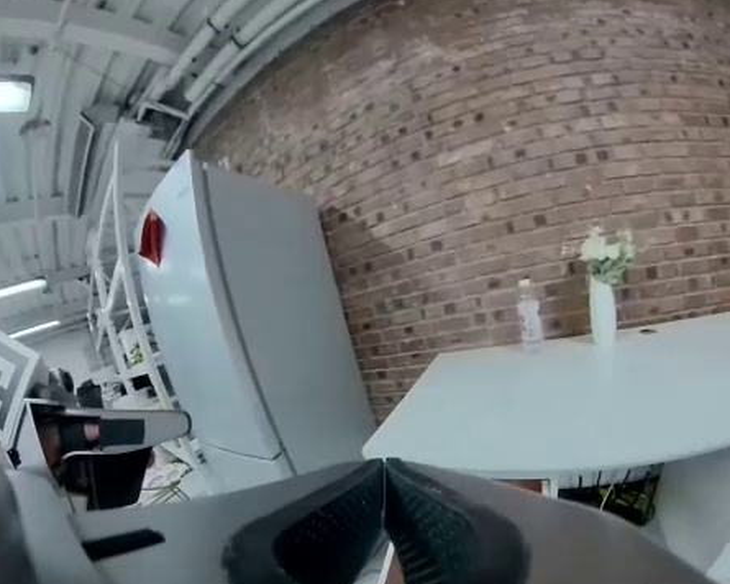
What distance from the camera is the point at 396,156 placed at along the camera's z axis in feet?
2.992

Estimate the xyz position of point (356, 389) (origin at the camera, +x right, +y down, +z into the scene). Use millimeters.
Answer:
(-38, 395, 958)

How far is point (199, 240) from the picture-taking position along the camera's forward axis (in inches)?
21.54

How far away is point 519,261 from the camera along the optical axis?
2.428 ft

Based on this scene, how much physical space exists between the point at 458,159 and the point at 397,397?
96.2cm

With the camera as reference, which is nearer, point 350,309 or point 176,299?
point 176,299

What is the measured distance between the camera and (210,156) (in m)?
1.466

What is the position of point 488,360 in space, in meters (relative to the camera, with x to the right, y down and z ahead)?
(0.383, 0.203, 0.693)

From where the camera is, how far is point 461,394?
0.524 metres

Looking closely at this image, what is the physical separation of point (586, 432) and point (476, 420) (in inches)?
7.85

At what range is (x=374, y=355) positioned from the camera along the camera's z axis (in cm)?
103.2

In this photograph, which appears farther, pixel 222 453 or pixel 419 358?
pixel 419 358

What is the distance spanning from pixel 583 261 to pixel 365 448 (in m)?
0.843

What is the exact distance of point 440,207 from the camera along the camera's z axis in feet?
2.798

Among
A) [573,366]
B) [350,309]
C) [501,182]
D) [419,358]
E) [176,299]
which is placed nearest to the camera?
[573,366]

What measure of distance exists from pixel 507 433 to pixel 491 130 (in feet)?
3.016

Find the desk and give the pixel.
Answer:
(634, 391)

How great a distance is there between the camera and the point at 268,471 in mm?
546
